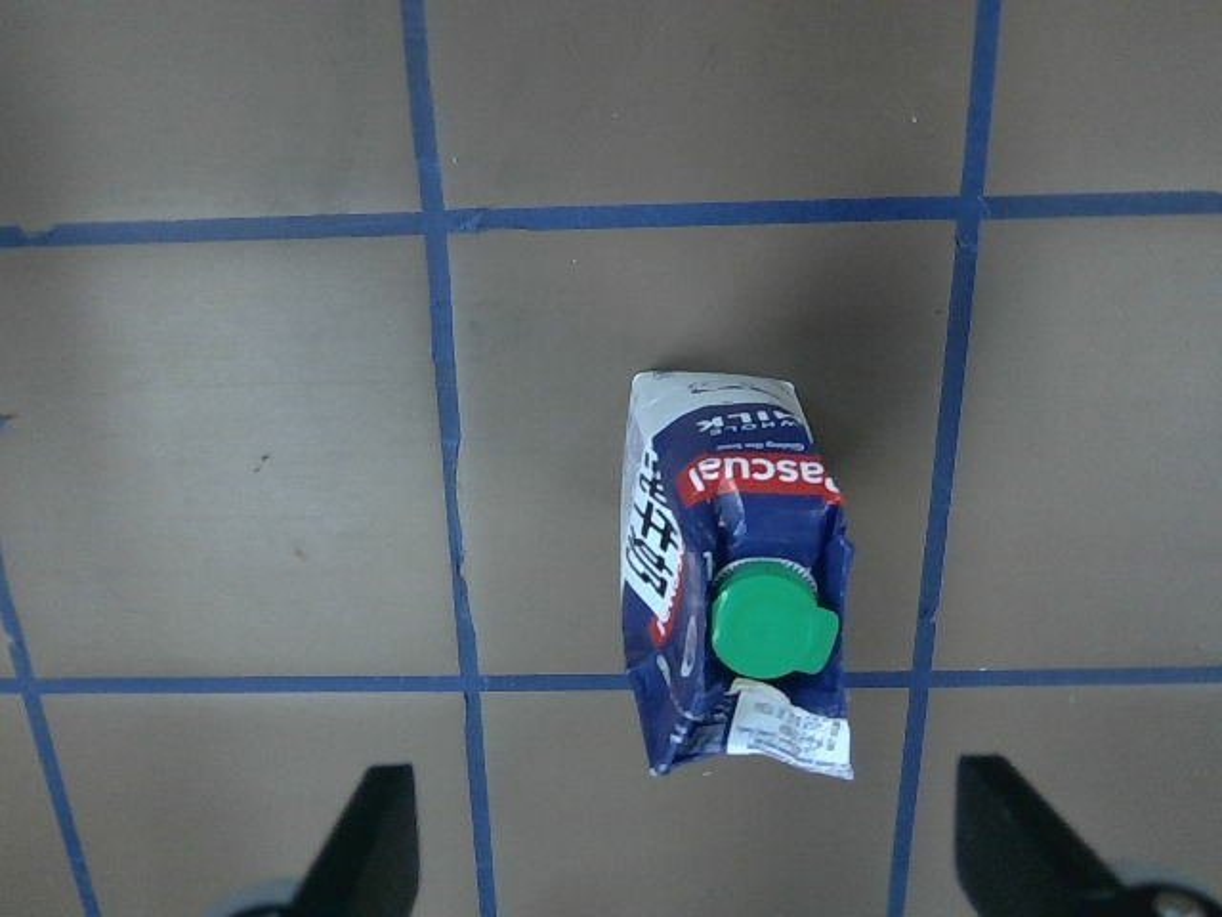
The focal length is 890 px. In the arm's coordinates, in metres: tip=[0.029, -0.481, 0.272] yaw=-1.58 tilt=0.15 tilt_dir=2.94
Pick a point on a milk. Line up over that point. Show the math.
Milk: pixel (737, 574)
Going straight down, the gripper lands at: (661, 512)
Error right in the picture ≈ 0.020 m
Error up in the picture ≈ 0.001 m
Picture right, in the arm's axes = (cos(yaw), sin(yaw)) = (cos(-1.58), sin(-1.58)) = (-0.009, -1.000)
Picture up, in the arm's axes = (-sin(yaw), cos(yaw)) = (1.000, -0.009)
Move = error right * picture right + error up * picture up = 0.020 * (-0.009, -1.000) + 0.001 * (1.000, -0.009) = (0.001, -0.020) m
New position = tip + move = (0.029, -0.481) + (0.001, -0.020) = (0.030, -0.501) m
Length of the move = sqrt(0.001^2 + (-0.020)^2) = 0.02002 m
Lined up already (within 0.02 m)? 0.02002 >= 0.02, so no
